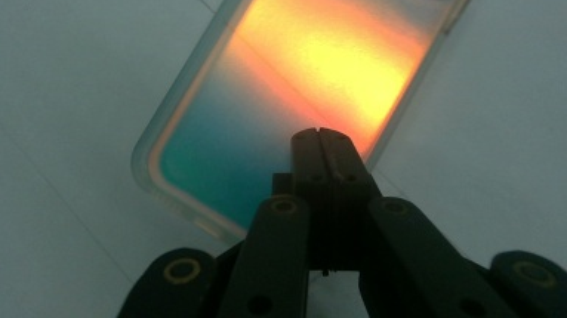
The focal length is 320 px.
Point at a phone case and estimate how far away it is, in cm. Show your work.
Pixel: (321, 36)
Edges: (213, 19), (392, 126)
Apparent span = √((392 - 213)² + (126 - 19)²) = 209 px
True span ≈ 7.8 cm
Distance = focal length · true span / apparent span = 320 · 7.8 / 209 = 11.9 cm
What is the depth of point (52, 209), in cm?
12.4
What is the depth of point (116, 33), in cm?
12.7
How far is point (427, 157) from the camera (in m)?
0.112
